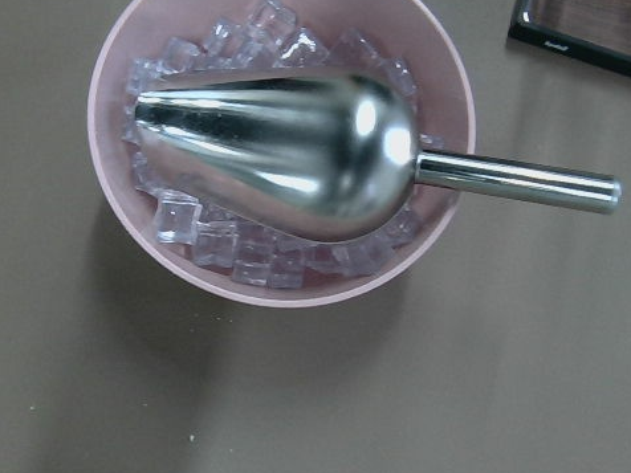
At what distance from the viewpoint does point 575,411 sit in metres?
0.40

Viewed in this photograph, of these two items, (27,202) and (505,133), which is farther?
(505,133)

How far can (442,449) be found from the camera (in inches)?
15.07

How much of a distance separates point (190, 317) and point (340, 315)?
0.312 feet

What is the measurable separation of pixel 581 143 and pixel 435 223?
0.18 meters

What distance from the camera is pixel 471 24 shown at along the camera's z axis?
0.45m

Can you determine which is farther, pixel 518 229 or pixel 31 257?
pixel 518 229

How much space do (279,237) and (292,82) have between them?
0.09 metres

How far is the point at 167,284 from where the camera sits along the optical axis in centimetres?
38.5

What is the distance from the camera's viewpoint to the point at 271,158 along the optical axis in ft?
1.00

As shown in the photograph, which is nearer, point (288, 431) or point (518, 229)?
point (288, 431)

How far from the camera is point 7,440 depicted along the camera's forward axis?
35.5 centimetres

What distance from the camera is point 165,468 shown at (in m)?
0.36

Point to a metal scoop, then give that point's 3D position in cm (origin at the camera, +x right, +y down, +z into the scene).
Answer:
(268, 151), at (-2.3, -4.2, 30.4)

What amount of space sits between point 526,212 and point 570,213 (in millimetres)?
31

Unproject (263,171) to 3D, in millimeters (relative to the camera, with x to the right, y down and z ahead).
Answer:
(-26, -32, 307)

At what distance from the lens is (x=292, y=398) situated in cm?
37.9

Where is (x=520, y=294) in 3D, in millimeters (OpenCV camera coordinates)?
(136, 39, 410)
